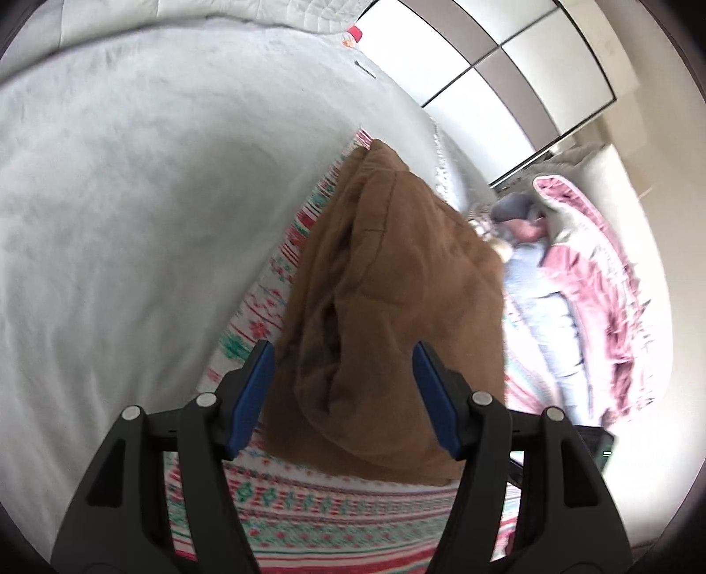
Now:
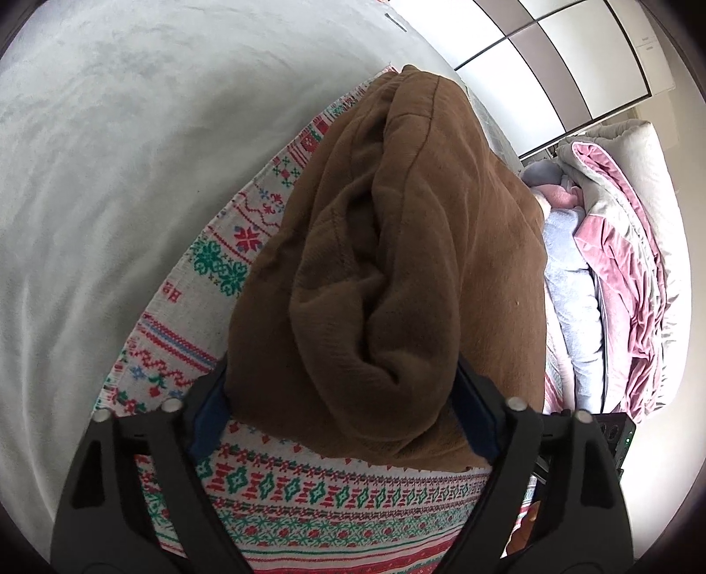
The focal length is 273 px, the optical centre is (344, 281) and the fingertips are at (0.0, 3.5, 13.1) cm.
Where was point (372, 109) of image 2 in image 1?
[342, 217]
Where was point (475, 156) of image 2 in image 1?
[422, 251]
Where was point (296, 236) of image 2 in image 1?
[296, 336]
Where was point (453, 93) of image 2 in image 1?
[408, 190]
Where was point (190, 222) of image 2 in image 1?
[217, 322]
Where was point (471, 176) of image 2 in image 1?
[414, 275]
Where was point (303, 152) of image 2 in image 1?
[292, 248]
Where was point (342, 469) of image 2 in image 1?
[342, 485]
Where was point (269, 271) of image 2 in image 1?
[283, 361]
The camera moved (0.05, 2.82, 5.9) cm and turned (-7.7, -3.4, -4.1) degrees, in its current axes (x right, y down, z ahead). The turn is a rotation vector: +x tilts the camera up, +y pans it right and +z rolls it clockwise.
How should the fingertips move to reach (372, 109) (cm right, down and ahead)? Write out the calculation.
In image 1: (342, 217)
Lens distortion: too large to triangulate
Depth: about 14.0 cm
Right of the camera: about 1.7 cm
Down from the camera: about -10.3 cm
Offset = (right, down, depth) - fingertips = (1.7, -10.3, 14.0) - (0.0, 3.5, 13.1) = (1.7, -13.8, 0.9) cm
Is that point where the fingertips would close? no
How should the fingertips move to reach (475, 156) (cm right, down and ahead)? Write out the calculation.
In image 1: (422, 251)
Lens distortion: too large to triangulate
Depth: about 13.0 cm
Right of the camera: about 7.4 cm
Down from the camera: about -7.1 cm
Offset = (right, down, depth) - fingertips = (7.4, -7.1, 13.0) - (0.0, 3.5, 13.1) = (7.4, -10.6, -0.1) cm
Is that point where the fingertips would close? no
